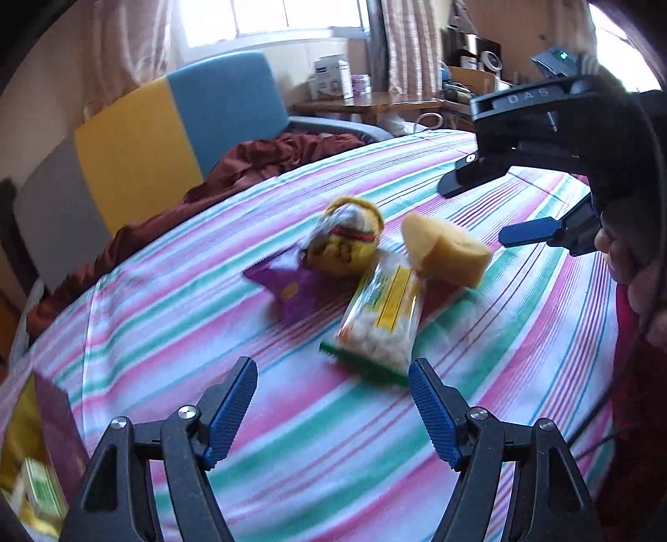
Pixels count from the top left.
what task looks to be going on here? It looks like handheld grippers are being used to pick up snack packets from a table, maybe to put them in a box.
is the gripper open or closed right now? It's open, with a wide gap between the two blue-padded fingers.
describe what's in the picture A few snack packets and a pale yellow lump sit on a striped tablecloth, with blue-padded gripper fingers in front, another gripper held by a hand on the right, and a grey, yellow and blue chair behind.
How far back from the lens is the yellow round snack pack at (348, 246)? 18.4 cm
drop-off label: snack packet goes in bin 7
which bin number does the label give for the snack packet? The label says bin 7.
